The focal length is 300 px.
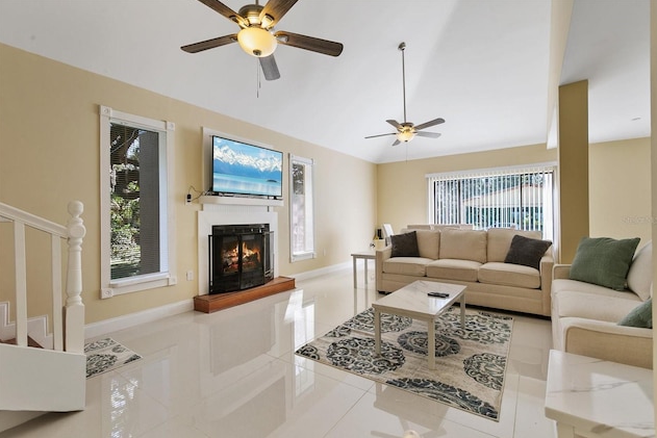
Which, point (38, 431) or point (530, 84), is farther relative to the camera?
point (530, 84)

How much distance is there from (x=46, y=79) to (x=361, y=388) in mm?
3742

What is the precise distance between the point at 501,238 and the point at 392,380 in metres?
2.88

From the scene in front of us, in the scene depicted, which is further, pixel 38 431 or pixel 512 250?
pixel 512 250

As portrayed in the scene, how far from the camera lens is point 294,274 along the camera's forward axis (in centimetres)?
527

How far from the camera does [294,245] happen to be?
211 inches

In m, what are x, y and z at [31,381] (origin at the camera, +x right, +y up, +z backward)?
(-1.63, -0.89, -1.63)

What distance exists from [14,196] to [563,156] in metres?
5.39

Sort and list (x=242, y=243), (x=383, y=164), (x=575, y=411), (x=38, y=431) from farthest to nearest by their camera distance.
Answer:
(x=383, y=164), (x=242, y=243), (x=38, y=431), (x=575, y=411)

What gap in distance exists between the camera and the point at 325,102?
16.0ft

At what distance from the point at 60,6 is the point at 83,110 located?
85 cm

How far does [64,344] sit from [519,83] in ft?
21.4

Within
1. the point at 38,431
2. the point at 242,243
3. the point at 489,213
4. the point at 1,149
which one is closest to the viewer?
the point at 38,431

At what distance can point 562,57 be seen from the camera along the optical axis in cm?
288

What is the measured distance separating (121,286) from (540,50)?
6.29 metres

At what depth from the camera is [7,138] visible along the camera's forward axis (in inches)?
98.8

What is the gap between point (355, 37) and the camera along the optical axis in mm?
3959

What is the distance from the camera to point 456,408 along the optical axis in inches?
68.8

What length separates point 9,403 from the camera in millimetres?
1541

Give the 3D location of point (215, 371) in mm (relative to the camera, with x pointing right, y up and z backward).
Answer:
(-848, -1143, -2212)

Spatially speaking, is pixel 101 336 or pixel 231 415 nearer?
pixel 231 415

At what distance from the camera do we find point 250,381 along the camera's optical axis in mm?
2085

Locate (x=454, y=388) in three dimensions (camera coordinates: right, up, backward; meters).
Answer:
(0.83, -1.11, -1.94)
